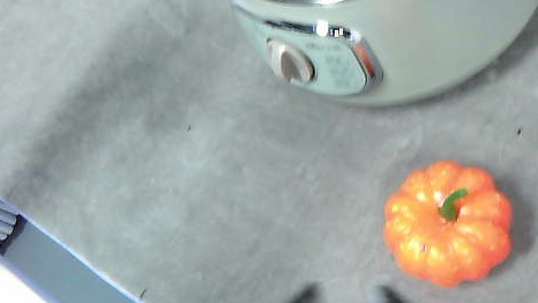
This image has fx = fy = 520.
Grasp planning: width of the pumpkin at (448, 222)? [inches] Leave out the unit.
3.2
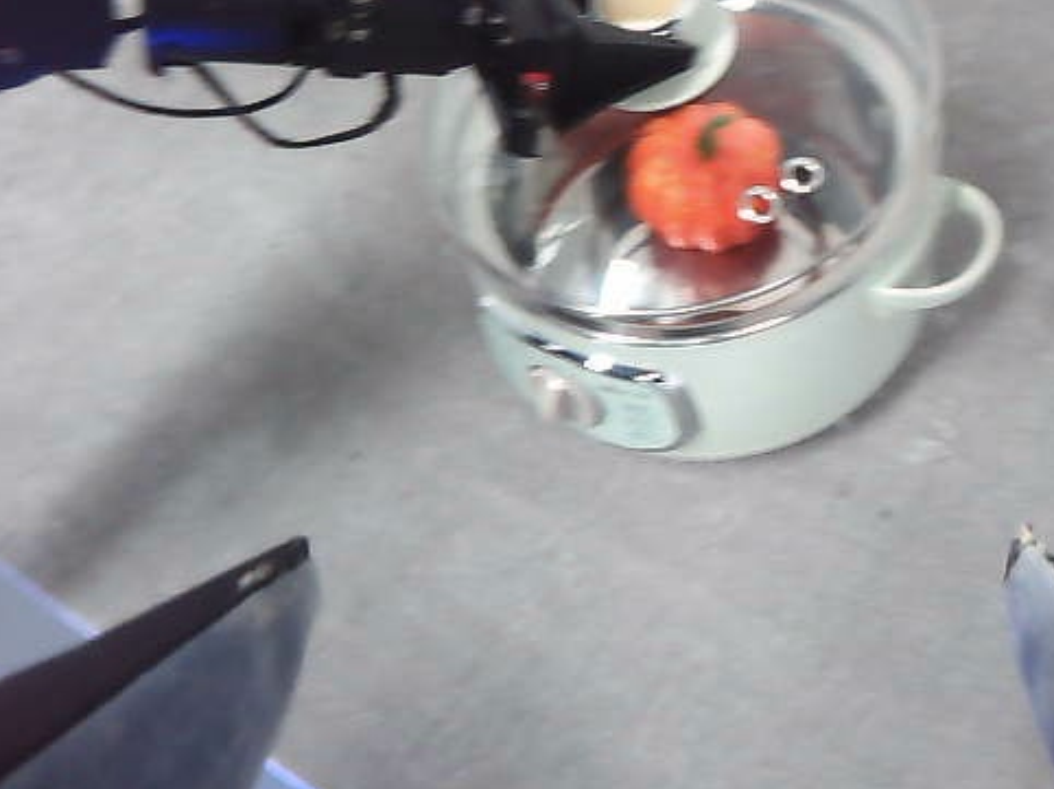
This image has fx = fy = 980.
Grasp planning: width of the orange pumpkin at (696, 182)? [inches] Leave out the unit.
3.2
